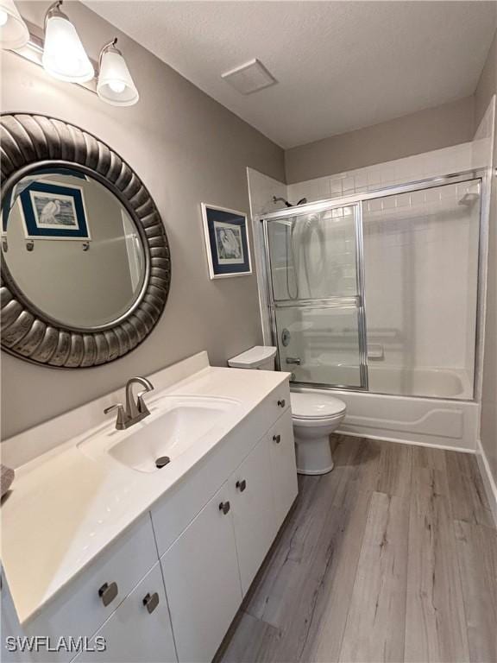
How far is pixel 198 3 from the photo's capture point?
1.30 metres

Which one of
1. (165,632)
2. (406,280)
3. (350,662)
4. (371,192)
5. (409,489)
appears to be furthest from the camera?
(406,280)

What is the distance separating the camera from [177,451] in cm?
130

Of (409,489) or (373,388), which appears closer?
(409,489)

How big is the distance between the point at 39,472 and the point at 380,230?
2861 millimetres

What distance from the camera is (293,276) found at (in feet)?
9.27

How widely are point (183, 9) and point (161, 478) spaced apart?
70.6 inches

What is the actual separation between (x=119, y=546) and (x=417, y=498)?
1.69 m

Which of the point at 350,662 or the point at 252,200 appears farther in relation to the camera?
the point at 252,200

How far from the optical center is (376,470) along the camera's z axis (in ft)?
6.72

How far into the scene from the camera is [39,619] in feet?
1.83

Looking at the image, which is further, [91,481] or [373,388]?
[373,388]

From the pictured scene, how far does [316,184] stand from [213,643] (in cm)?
307

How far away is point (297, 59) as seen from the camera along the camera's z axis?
168 cm

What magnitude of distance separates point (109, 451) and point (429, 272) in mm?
2694

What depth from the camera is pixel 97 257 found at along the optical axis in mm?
1272

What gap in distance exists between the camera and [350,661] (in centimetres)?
109

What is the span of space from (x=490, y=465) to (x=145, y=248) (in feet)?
7.09

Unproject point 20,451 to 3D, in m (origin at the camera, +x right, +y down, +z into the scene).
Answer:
(-0.71, 0.38, 0.99)

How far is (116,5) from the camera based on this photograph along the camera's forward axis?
1265 millimetres

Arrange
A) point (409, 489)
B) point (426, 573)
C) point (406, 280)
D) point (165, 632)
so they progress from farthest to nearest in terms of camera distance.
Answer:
point (406, 280) → point (409, 489) → point (426, 573) → point (165, 632)

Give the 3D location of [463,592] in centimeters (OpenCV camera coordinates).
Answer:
(86, 104, 127)

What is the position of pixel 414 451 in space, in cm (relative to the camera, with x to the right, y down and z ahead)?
(115, 83, 221)
